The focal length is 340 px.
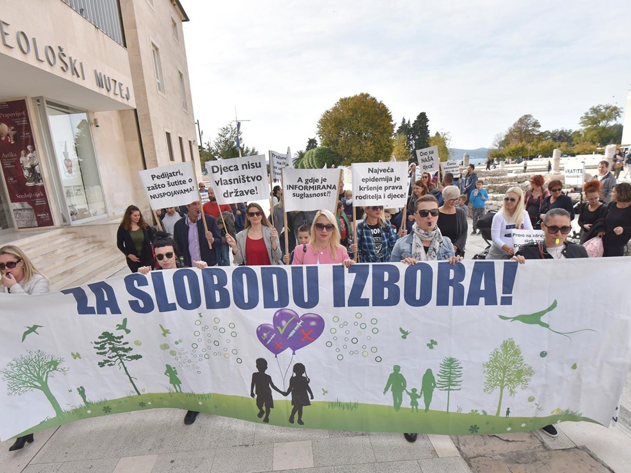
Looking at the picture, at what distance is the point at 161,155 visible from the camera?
1536cm

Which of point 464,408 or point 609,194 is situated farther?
point 609,194

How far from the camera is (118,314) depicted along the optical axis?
2859mm

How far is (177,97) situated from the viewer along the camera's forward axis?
64.4 ft

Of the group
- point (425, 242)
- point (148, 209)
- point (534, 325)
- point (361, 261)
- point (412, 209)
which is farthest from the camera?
point (148, 209)

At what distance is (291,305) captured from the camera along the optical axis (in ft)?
9.07

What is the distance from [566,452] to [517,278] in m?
1.38

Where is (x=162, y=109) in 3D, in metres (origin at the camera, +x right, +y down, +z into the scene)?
(-7.50, -6.23, 16.61)

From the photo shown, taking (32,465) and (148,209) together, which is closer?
(32,465)

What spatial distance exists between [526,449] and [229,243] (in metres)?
3.46

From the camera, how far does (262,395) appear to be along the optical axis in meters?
2.87

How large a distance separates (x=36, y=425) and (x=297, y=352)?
7.91ft

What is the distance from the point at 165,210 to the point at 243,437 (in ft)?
19.0

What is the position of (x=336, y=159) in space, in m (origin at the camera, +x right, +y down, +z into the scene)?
(3.12, -11.74, 52.69)

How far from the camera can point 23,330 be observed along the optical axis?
112 inches

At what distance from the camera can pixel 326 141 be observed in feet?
185

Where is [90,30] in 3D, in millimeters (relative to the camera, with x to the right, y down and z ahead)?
(-5952, -5442, 8918)

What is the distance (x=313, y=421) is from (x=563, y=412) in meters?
1.97

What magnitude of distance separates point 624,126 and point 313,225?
94640 mm

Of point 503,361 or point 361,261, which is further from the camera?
point 361,261

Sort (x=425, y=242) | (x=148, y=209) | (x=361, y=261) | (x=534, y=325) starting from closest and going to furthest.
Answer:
1. (x=534, y=325)
2. (x=425, y=242)
3. (x=361, y=261)
4. (x=148, y=209)

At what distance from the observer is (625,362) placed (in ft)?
8.55

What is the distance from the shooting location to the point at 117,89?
1018 centimetres
